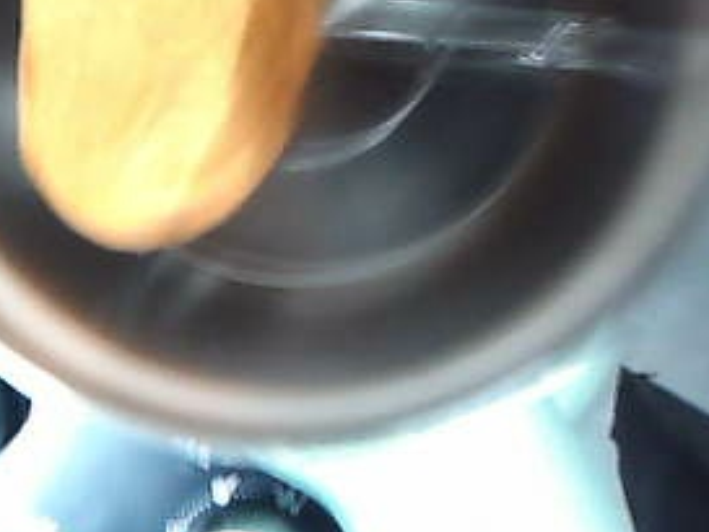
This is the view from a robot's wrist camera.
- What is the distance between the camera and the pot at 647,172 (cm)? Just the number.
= 19.3
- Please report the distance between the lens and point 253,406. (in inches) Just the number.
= 7.7
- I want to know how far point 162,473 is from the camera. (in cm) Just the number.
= 28.4
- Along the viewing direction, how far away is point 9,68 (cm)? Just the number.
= 20.9
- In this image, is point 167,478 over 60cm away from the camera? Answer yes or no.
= no
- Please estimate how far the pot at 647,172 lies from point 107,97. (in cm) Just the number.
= 8.9
